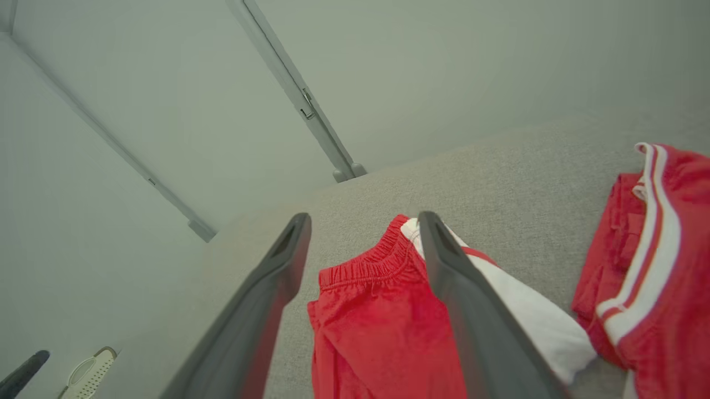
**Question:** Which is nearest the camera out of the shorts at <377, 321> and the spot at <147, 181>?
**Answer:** Of the shorts at <377, 321> and the spot at <147, 181>, the lower depth value goes to the shorts at <377, 321>.

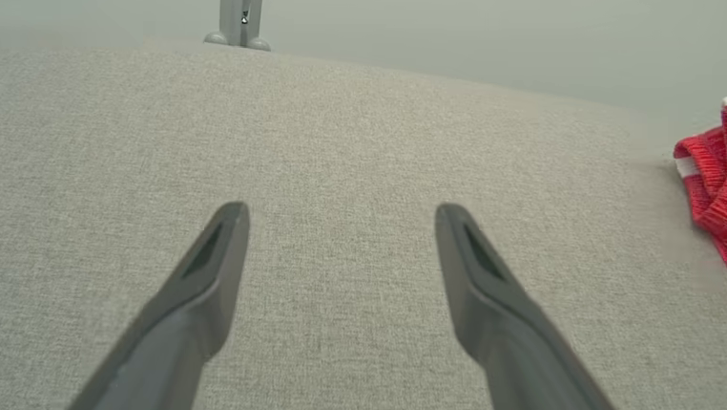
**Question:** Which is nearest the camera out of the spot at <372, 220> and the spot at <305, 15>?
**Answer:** Of the spot at <372, 220> and the spot at <305, 15>, the lower depth value goes to the spot at <372, 220>.

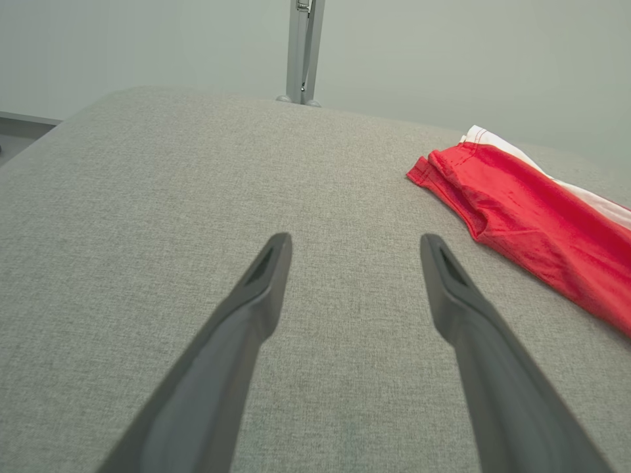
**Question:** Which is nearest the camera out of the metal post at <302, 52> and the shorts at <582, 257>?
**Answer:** Of the metal post at <302, 52> and the shorts at <582, 257>, the lower depth value goes to the shorts.

